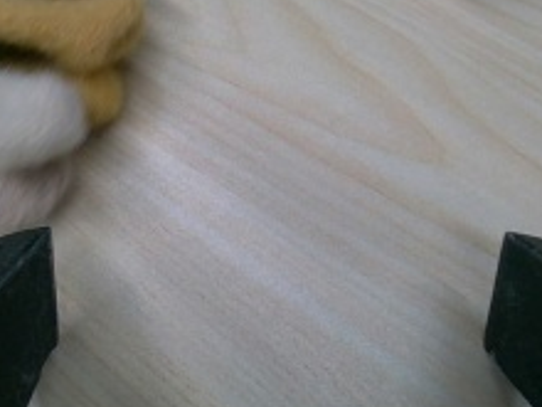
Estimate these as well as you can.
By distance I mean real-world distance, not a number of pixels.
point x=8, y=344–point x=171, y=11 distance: 10.4 cm
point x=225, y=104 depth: 13.0 cm
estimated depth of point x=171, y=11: 14.4 cm
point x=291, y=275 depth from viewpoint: 10.9 cm
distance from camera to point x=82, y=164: 11.8 cm
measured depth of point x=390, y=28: 14.7 cm
